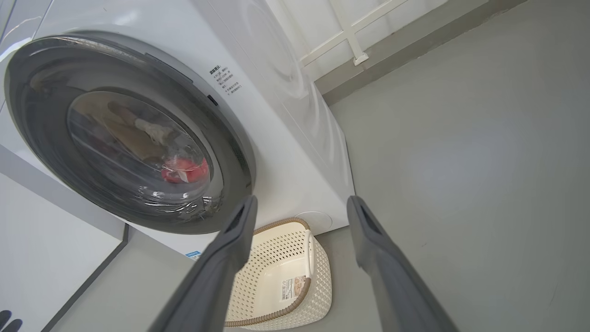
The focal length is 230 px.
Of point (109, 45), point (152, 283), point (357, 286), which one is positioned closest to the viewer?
point (109, 45)

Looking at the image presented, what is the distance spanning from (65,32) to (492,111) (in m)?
0.905

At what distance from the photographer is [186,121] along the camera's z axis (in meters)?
0.372

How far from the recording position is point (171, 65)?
0.325m

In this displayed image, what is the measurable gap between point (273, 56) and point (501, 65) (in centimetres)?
70.4

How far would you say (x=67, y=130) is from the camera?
43.1 centimetres

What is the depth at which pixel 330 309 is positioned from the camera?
1.620 ft

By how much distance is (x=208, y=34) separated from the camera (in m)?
0.311

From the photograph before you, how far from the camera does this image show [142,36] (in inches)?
12.49

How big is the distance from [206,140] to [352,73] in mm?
895

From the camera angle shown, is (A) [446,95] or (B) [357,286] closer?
(B) [357,286]

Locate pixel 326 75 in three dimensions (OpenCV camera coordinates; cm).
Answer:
(17.7, -50.0, 122.6)

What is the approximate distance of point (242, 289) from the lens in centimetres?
59.8

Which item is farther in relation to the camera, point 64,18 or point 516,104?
point 516,104

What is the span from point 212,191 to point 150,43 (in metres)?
0.289

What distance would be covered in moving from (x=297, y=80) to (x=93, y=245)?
185.3cm

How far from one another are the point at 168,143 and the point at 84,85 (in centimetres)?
19.8

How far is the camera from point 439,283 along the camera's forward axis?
406 millimetres

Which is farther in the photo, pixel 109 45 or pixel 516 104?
pixel 516 104

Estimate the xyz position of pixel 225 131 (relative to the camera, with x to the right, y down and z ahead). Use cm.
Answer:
(-11.0, -5.8, 36.1)

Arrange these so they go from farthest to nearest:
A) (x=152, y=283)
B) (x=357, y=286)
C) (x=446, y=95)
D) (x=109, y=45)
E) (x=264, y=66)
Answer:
(x=152, y=283), (x=446, y=95), (x=357, y=286), (x=264, y=66), (x=109, y=45)

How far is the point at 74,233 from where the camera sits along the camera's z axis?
1.458m

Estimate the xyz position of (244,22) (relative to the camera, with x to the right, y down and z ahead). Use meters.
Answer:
(-0.093, -0.274, 0.419)
